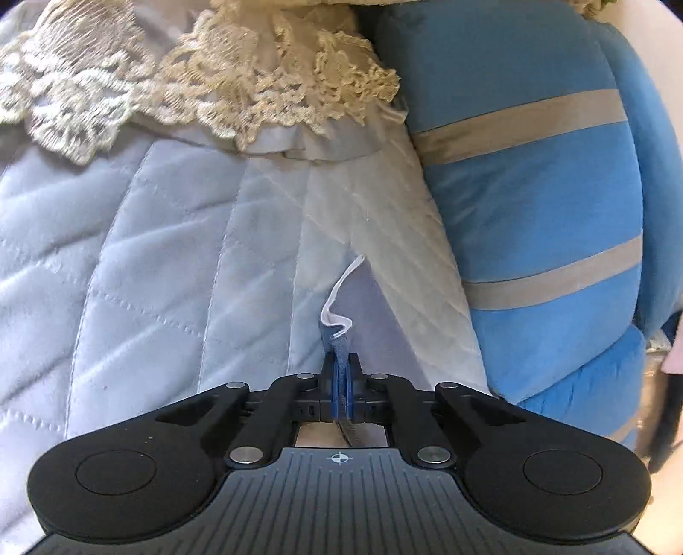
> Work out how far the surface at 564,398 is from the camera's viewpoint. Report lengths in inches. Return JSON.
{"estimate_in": 16.5}
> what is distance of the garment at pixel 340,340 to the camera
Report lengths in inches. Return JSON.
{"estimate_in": 6.2}
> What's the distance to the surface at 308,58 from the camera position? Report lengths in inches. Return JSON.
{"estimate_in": 7.3}
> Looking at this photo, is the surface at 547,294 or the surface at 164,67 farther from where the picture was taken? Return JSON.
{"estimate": "surface at 547,294"}
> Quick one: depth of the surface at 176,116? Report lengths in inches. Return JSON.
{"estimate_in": 3.9}
